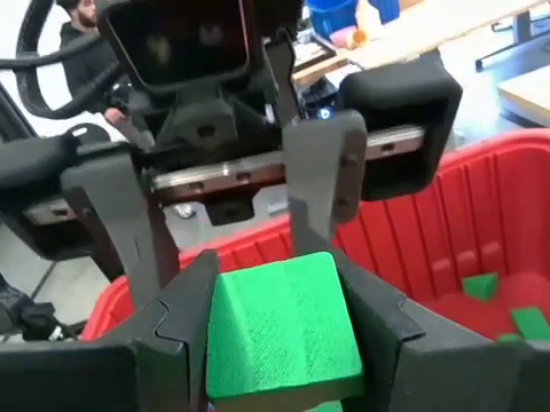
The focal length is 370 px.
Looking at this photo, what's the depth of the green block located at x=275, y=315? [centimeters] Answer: 8.1
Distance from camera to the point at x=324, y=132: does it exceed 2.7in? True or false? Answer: True.
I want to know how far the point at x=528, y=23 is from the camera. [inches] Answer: 118.6
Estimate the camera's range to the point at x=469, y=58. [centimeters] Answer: 308.7
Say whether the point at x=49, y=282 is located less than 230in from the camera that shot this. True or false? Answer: True.
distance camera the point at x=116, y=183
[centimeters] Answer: 13.6
